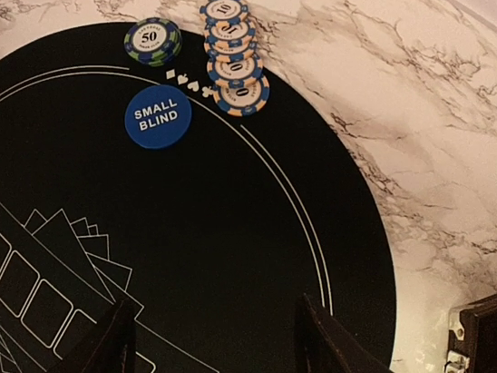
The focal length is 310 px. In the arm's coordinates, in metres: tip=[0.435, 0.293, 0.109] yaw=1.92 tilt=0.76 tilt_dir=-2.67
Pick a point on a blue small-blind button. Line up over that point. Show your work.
Blue small-blind button: at (158, 117)
Where the gripper would land: (230, 284)
Offset right in the image ≈ -0.048 m
Offset up in the image ≈ 0.112 m
Image right, in the arm's axes = (cos(yaw), sin(yaw)) = (cos(1.92), sin(1.92)) = (-0.342, 0.940)
Image up, in the arm's axes = (-sin(yaw), cos(yaw)) = (-0.940, -0.342)
Move = offset right · image right + offset up · image up = -0.048 · (-0.342, 0.940) + 0.112 · (-0.940, -0.342) = (-0.089, -0.083) m
Goal = tip + move = (0.435, 0.293) + (-0.089, -0.083) = (0.346, 0.210) m
Length of the move = √((-0.089)² + (-0.083)²) = 0.122 m
Lined up before moving (within 0.02 m)? 0.122 ≥ 0.02, so no
